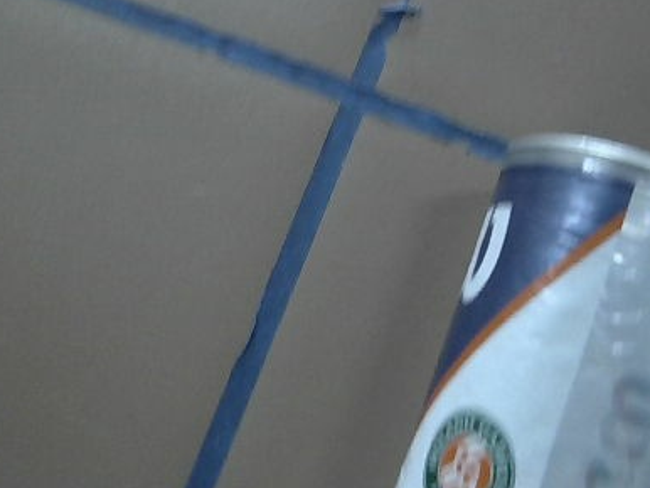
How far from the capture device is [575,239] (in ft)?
0.704

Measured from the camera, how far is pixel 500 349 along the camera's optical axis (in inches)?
8.57

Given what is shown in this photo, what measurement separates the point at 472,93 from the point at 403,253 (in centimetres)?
6.8

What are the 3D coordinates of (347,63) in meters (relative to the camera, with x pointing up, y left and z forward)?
(0.070, -0.009, 0.304)

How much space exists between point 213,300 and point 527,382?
0.427 ft

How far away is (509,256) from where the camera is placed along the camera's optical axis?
0.225 meters

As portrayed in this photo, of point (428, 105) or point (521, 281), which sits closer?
point (521, 281)

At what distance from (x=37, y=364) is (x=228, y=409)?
72 millimetres

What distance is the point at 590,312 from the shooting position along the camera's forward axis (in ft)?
0.690

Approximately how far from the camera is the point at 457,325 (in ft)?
0.773

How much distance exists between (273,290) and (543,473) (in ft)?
0.413

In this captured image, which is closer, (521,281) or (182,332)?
(521,281)

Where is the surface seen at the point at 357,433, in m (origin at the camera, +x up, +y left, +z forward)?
(-0.069, -0.012, 0.284)

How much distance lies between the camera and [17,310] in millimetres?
304

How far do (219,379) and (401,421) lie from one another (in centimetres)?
6.8

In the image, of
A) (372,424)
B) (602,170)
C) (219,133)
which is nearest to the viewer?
(602,170)

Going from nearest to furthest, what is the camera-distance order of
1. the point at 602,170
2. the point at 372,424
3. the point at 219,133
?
the point at 602,170
the point at 372,424
the point at 219,133

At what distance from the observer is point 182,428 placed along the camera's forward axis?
0.291 meters

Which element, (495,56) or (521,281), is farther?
(495,56)

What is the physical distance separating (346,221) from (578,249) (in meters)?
0.104

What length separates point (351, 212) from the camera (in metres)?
0.296

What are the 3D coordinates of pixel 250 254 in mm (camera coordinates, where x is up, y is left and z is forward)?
(-4, 28, 298)

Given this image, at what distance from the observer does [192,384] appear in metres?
0.293
